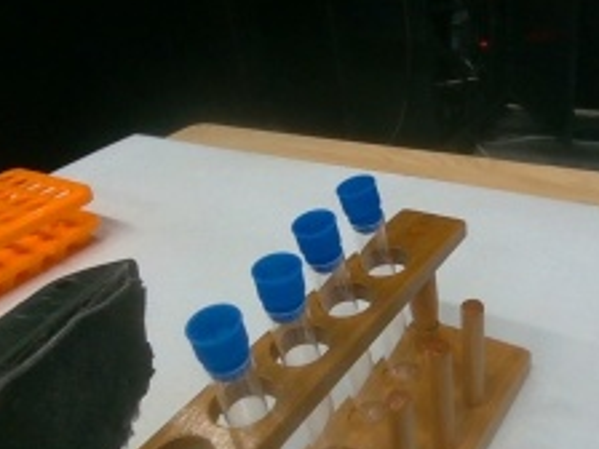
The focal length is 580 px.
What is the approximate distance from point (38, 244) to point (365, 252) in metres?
0.335

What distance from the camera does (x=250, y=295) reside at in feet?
1.315

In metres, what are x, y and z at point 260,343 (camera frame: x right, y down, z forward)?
(-0.014, 0.045, 0.219)

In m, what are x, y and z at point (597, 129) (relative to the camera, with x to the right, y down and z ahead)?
(1.071, -0.343, 1.991)

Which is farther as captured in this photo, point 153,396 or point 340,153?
point 340,153

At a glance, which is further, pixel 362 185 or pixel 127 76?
pixel 127 76

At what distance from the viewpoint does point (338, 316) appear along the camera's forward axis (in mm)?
223

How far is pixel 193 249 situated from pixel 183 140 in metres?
0.331

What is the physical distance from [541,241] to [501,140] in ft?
5.892

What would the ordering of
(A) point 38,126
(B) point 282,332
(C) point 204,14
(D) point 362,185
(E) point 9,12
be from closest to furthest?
(B) point 282,332 → (D) point 362,185 → (E) point 9,12 → (A) point 38,126 → (C) point 204,14

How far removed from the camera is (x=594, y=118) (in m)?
2.069

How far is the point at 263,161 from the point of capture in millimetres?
609

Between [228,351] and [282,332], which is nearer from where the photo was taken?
[228,351]

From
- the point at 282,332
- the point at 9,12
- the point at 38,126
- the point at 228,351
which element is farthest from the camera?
the point at 38,126

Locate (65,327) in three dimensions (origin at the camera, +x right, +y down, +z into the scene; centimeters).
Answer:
(-2.9, 1.3, 7.5)

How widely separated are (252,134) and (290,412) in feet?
1.918

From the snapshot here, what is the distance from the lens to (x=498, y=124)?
2174mm

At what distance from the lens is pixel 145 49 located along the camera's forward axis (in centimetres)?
144.7

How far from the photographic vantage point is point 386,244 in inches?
9.35

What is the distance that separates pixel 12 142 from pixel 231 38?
0.733 m

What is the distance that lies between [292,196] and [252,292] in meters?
0.143

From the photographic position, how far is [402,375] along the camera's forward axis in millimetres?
282

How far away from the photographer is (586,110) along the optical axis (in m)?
2.067
